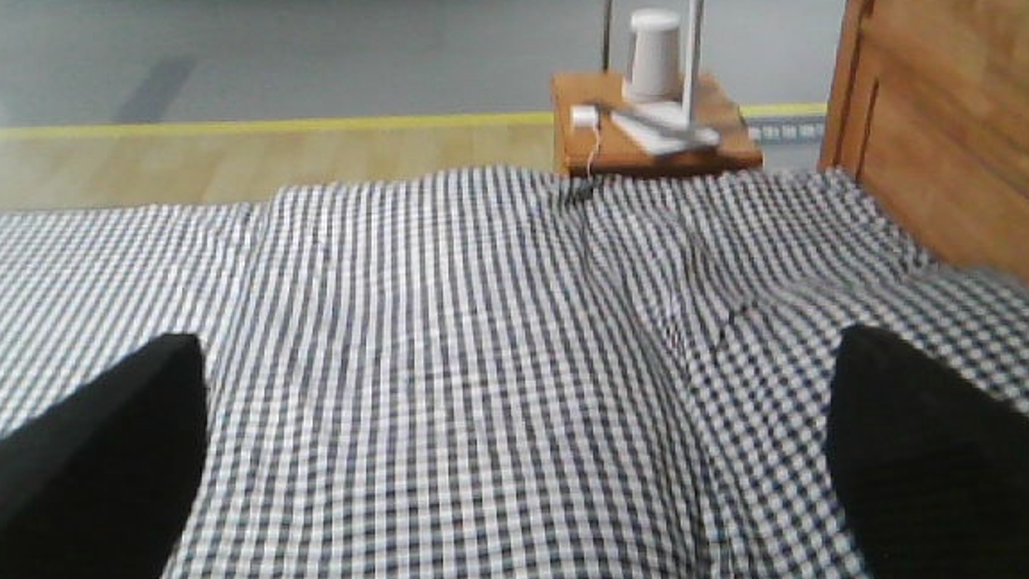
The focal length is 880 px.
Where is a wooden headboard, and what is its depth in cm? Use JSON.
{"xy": [960, 113], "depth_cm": 122.1}
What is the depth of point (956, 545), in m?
0.090
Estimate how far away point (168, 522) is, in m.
0.104
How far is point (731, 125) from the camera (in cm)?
184.1
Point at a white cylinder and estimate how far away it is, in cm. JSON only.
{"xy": [654, 27], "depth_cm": 188.1}
